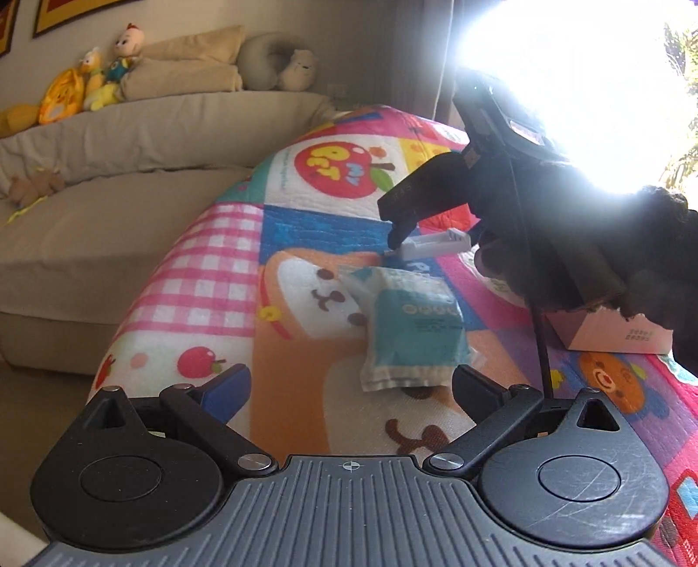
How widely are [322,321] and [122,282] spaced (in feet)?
1.632

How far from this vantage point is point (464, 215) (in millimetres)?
466

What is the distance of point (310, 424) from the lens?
170 mm

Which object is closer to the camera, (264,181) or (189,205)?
(264,181)

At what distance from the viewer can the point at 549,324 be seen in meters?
0.285

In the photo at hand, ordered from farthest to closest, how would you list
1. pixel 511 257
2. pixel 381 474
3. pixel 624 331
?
pixel 624 331, pixel 511 257, pixel 381 474

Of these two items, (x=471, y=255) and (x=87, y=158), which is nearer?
(x=471, y=255)

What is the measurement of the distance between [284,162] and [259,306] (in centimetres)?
24.9

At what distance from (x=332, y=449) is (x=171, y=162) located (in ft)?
3.719

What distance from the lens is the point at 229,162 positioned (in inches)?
39.80

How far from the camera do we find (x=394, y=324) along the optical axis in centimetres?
19.6

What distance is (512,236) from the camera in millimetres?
174

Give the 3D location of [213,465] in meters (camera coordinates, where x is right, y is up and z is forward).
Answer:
(-0.028, -0.037, 0.056)

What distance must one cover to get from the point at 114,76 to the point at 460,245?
140.5 cm

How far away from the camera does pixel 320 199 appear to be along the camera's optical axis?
0.395 m

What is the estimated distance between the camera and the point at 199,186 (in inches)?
32.28

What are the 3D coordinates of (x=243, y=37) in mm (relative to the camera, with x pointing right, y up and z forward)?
(-406, 960, 932)

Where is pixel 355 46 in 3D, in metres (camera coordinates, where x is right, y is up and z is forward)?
(0.028, 0.994, 1.078)

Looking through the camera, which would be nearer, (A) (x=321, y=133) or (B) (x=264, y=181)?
(B) (x=264, y=181)

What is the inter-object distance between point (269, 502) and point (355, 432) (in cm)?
12.9

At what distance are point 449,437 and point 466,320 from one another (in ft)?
0.434

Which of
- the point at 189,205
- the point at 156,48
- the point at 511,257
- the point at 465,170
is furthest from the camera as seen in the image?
the point at 156,48

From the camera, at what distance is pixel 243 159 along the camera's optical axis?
1016 mm
